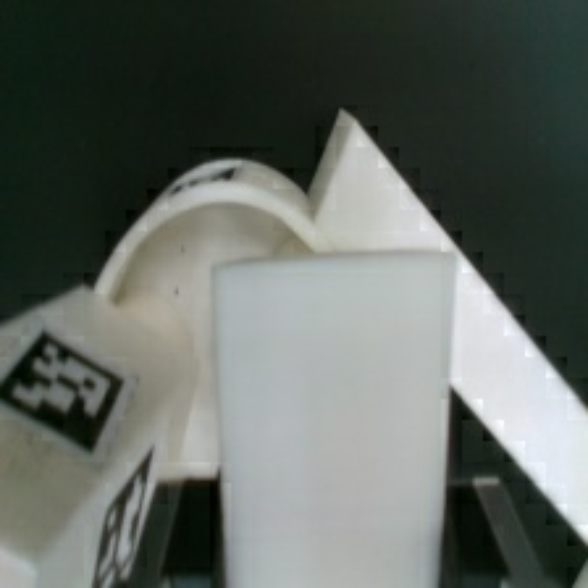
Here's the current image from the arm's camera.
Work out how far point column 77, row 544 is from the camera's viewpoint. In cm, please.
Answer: Estimated at 8.0 centimeters.
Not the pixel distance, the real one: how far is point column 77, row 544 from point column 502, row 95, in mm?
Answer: I'd say 145 millimeters.
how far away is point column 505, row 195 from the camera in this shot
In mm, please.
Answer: It's 149 millimeters away.
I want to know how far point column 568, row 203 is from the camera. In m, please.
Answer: 0.151 meters or so.
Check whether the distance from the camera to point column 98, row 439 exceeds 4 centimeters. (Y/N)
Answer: Y
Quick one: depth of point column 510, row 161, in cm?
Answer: Roughly 14.7 centimeters.
